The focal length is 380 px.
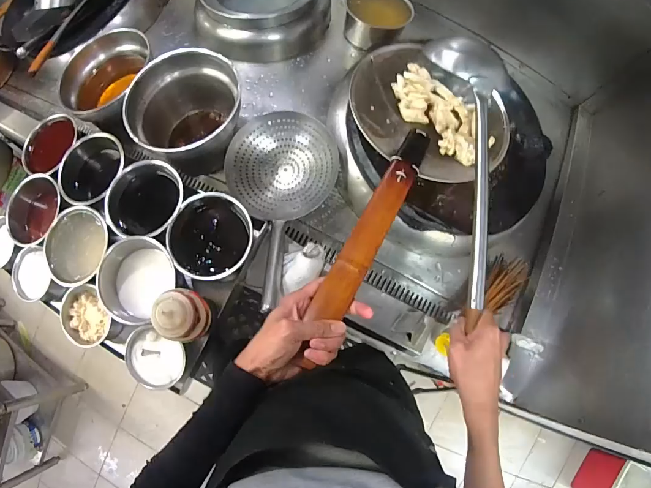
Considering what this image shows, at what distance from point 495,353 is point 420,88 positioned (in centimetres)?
48.8

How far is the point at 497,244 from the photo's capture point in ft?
2.823

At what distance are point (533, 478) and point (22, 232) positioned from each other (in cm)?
230.3

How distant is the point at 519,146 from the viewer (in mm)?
774

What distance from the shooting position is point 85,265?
620mm

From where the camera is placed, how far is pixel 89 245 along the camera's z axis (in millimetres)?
623

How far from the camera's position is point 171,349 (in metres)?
0.646

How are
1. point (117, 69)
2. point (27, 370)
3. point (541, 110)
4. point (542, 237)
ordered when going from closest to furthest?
1. point (117, 69)
2. point (542, 237)
3. point (541, 110)
4. point (27, 370)

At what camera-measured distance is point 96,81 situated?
2.429ft

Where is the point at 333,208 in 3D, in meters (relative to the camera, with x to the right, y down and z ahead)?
(0.019, -0.082, 0.864)

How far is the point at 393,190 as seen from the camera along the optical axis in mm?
537

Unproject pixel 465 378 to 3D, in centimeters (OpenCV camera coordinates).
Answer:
(16.8, 15.7, 40.7)

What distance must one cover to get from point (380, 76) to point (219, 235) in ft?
1.402

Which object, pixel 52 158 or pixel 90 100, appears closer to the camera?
pixel 52 158

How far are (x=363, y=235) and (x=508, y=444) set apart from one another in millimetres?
1591

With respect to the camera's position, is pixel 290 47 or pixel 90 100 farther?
pixel 290 47

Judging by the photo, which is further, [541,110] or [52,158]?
[541,110]

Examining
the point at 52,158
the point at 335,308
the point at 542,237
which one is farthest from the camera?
the point at 542,237

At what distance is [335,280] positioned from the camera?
464mm

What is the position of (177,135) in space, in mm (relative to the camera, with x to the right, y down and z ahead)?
(-365, -276, 861)

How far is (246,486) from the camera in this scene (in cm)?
25.2

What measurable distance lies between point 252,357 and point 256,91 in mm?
720

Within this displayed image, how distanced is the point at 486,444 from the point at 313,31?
3.269 ft
